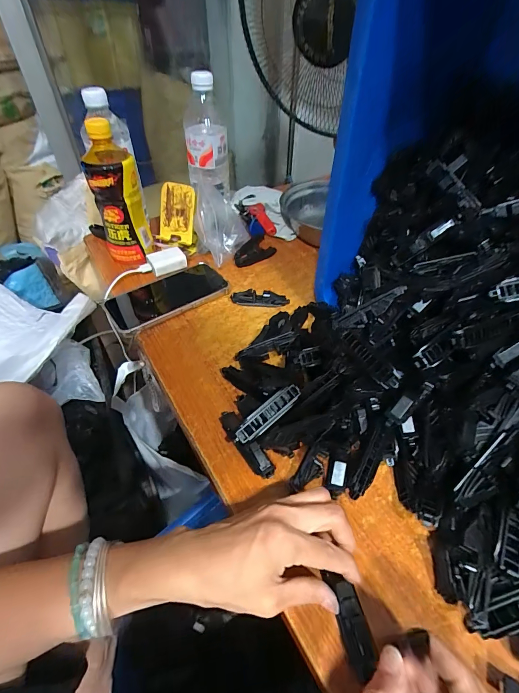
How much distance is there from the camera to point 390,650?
183 millimetres

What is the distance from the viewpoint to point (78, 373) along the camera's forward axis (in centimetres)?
75.4

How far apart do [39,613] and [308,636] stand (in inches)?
7.21

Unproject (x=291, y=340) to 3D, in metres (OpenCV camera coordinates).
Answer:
(0.038, -0.007, 0.403)

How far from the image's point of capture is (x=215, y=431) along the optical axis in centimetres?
34.6

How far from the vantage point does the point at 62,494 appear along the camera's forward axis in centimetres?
34.2

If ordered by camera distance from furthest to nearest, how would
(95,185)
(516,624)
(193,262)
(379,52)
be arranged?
(193,262) → (95,185) → (379,52) → (516,624)

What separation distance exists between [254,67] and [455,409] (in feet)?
3.862

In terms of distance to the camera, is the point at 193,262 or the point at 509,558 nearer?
the point at 509,558

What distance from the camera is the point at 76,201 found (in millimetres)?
890

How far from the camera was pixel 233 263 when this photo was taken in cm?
55.1

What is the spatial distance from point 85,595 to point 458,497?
10.87 inches

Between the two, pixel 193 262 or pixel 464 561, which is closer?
pixel 464 561

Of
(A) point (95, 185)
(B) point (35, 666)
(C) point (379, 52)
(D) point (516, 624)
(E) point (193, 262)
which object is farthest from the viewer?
(E) point (193, 262)

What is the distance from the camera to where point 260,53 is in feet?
3.030

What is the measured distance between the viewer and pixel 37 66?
36.00 inches

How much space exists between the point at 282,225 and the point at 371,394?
406mm

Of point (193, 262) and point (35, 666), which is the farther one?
point (193, 262)

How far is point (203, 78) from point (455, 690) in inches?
26.10

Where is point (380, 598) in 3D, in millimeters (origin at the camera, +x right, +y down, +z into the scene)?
(90, 188, 254)

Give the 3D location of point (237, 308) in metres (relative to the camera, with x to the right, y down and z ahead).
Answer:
(-0.031, -0.053, 0.477)

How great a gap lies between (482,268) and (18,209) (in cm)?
137.6

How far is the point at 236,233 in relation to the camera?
0.529 metres
